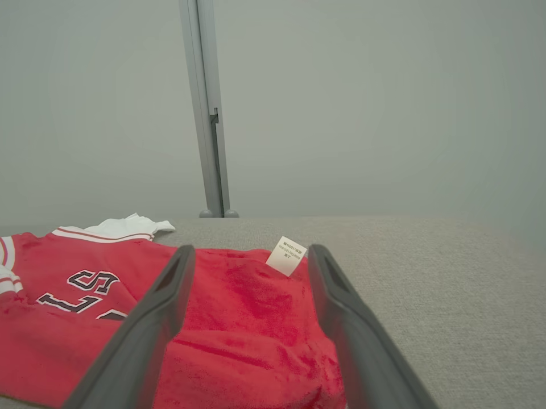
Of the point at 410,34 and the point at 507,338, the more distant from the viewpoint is the point at 410,34.
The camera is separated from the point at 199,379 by 5.9 in.
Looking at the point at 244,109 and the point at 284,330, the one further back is the point at 244,109.
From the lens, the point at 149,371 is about 2.4 in away.
